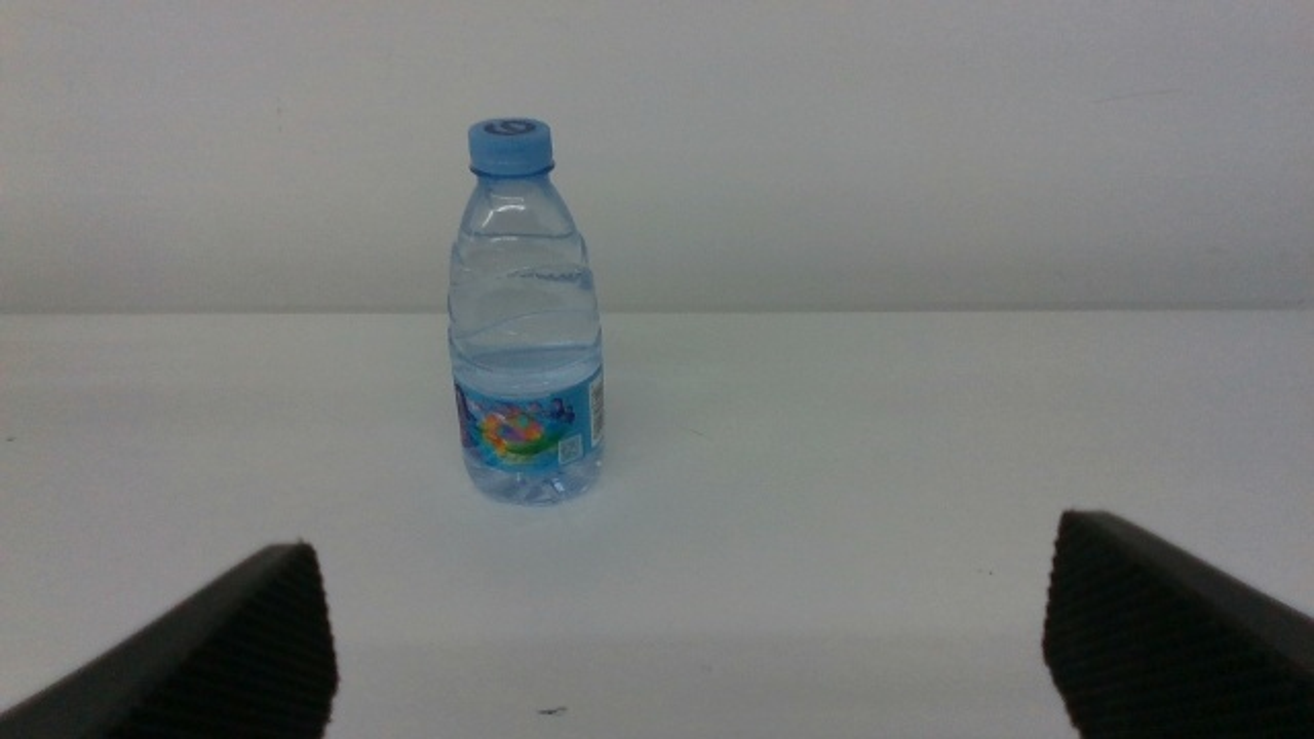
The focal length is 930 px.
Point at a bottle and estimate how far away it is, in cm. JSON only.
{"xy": [522, 300], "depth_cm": 36.3}
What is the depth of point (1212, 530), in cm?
41.8
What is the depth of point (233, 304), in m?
0.645
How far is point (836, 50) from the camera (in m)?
0.565
